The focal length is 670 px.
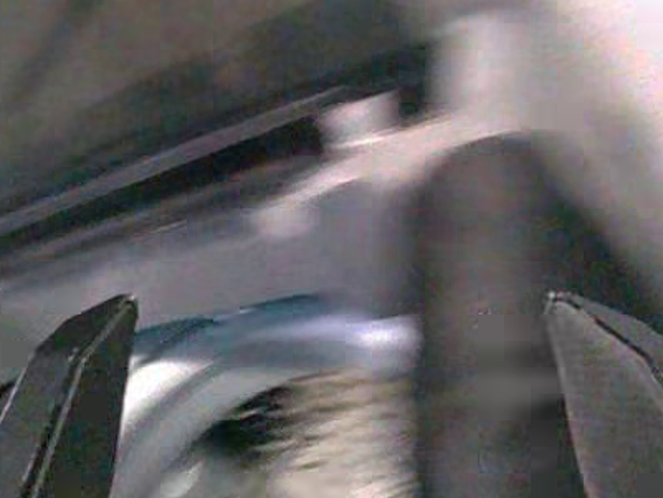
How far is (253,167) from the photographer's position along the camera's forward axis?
10.62 inches

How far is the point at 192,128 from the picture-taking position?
282 millimetres

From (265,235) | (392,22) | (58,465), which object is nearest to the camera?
(58,465)

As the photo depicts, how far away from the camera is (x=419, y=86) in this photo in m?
0.223

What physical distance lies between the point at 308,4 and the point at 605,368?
170mm

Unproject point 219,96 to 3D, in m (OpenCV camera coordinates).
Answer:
(-0.046, -0.062, 0.268)

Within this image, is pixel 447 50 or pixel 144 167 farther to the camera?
pixel 144 167

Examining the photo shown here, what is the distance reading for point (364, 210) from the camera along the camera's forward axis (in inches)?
9.35

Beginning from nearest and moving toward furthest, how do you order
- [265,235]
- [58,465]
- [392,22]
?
[58,465] < [392,22] < [265,235]

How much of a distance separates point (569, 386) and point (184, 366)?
0.388 metres

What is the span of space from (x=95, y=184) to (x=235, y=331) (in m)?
0.166

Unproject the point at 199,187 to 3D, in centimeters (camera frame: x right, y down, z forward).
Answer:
(-5.8, -2.7, 28.8)

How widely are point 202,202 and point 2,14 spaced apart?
115mm

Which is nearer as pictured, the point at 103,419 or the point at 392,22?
the point at 103,419

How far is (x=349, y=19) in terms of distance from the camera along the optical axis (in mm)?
223

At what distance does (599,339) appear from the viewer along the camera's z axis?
0.321 ft

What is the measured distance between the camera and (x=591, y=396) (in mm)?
101

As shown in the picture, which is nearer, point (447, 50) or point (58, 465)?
point (58, 465)

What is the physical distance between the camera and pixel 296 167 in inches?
10.12

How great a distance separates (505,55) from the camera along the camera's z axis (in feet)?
0.738

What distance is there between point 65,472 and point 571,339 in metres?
0.075

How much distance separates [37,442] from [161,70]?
8.75 inches

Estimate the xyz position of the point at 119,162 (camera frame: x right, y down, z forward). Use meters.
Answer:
(-0.100, -0.041, 0.307)
